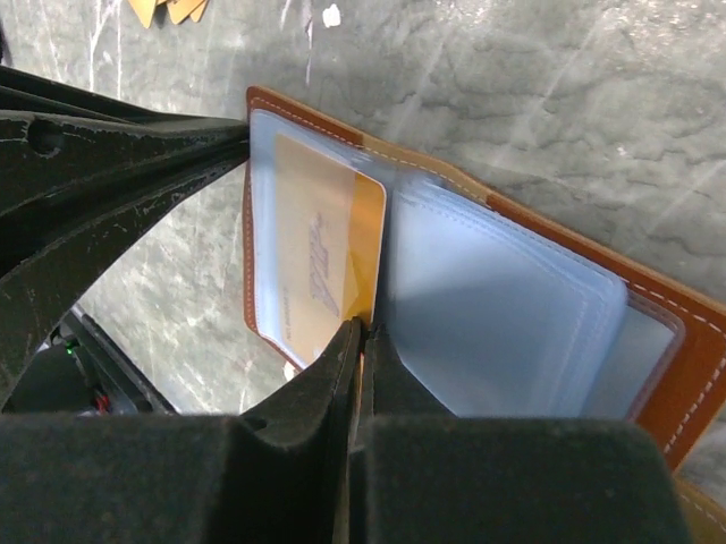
Distance of pixel (435, 338) from the lens? Tell me briefly.
=> The camera sees pixel (435, 338) at a depth of 5.3 inches.
Distance of pixel (661, 49) from the lens? Tell me briefly.
=> The camera sees pixel (661, 49) at a depth of 3.4 inches.
Distance of pixel (253, 175) from the lens? Tell me briefly.
=> The camera sees pixel (253, 175) at a depth of 6.7 inches.
Distance of pixel (394, 186) from the lens? Tell me briefly.
=> The camera sees pixel (394, 186) at a depth of 5.1 inches.
Distance of pixel (450, 331) from the lens? Tell me briefly.
=> The camera sees pixel (450, 331) at a depth of 5.2 inches.
